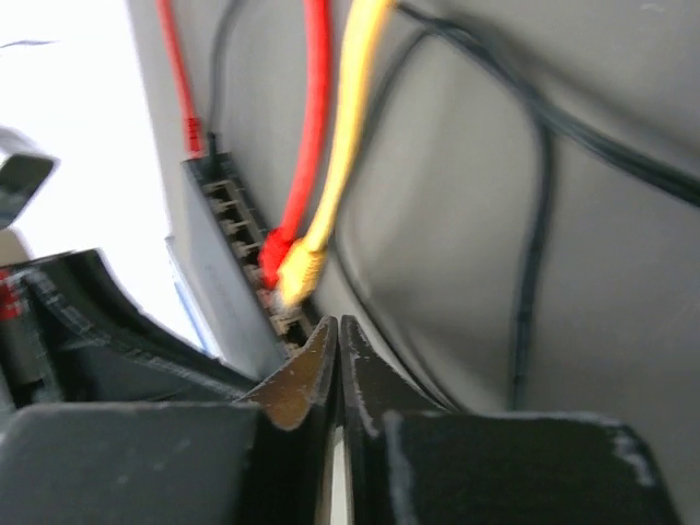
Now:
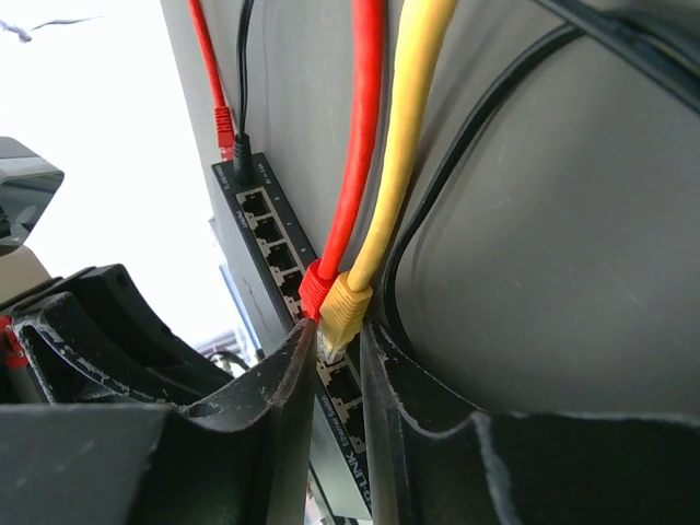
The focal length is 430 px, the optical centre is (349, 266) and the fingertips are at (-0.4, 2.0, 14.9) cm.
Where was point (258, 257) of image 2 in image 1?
[223, 235]
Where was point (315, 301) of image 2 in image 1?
[275, 263]
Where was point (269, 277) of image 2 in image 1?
[232, 251]
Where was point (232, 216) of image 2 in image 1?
[201, 202]
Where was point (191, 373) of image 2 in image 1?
[160, 339]
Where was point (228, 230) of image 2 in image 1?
[194, 219]
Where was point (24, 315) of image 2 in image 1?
[23, 267]
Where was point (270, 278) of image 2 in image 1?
[233, 252]
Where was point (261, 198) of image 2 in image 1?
[225, 189]
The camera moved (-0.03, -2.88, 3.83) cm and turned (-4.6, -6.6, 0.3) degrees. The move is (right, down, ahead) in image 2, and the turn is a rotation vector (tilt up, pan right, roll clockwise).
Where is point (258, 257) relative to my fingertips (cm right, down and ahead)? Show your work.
In image 1: (223, 235)
Lens distortion: small
With the camera's turn undone = (223, 235) rotated by (4.6, 6.6, -0.3) degrees = (274, 202)
Shift in y = 202 - 257 = -55 px
Pixels from centre = 202 - 266 = -64 px
Depth = (focal length × move down - pixels from centre × move ahead) / shift = (430 × (-2.88) - (-64) × 3.83) / (-55) = (-1238.4 - (-245.12)) / (-55) = -993.28 / (-55) = 18.1 cm
Right of the camera = (x - centre x) × depth / focal length = (258 - 349) × 18.1 / 430 = -3.8 cm
Down from the camera = (y - centre y) × depth / focal length = (257 - 266) × 18.1 / 430 = -0.4 cm
From the fingertips = (right, down, depth) - fingertips = (-3.8, -0.4, 18.1) - (-0.4, 2.0, 14.9) = (-3.4, -2.4, 3.2) cm
Would closing now pinch that exact spot? no
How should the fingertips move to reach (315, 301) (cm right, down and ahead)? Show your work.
In image 1: (275, 263)
Lens distortion: small
With the camera's turn undone = (275, 263) rotated by (4.6, 6.6, -0.3) degrees = (325, 229)
Shift in y = 229 - 301 = -72 px
Pixels from centre = 229 - 266 = -37 px
Depth = (focal length × move down - pixels from centre × move ahead) / shift = (430 × (-2.88) - (-37) × 3.83) / (-72) = (-1238.4 - (-141.71)) / (-72) = -1096.69 / (-72) = 15.2 cm
Right of the camera = (x - centre x) × depth / focal length = (315 - 349) × 15.2 / 430 = -1.2 cm
Down from the camera = (y - centre y) × depth / focal length = (301 - 266) × 15.2 / 430 = 1.2 cm
From the fingertips = (right, down, depth) - fingertips = (-1.2, 1.2, 15.2) - (-0.4, 2.0, 14.9) = (-0.8, -0.8, 0.3) cm
Would closing now pinch that exact spot? maybe
